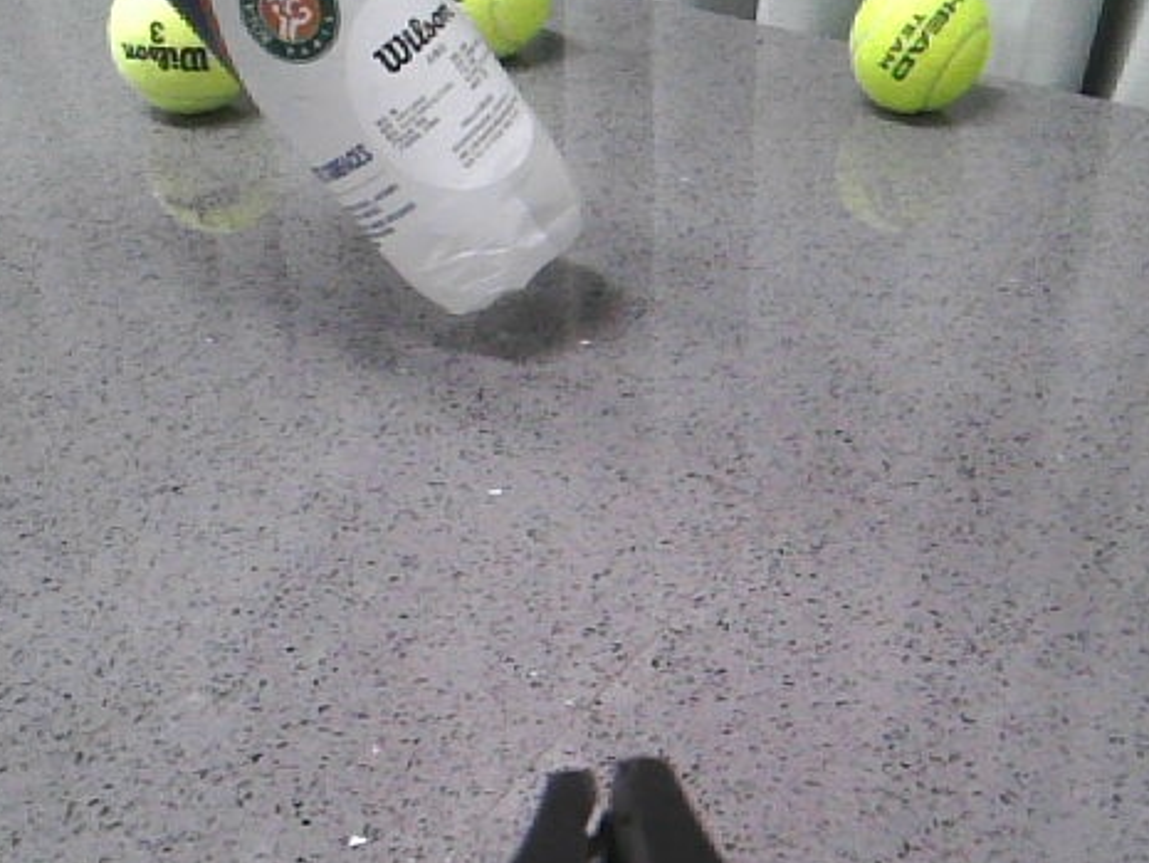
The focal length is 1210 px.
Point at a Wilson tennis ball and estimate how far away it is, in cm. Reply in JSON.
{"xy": [920, 33], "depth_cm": 57.2}
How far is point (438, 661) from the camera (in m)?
0.335
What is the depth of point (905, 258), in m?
0.506
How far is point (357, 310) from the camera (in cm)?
47.4
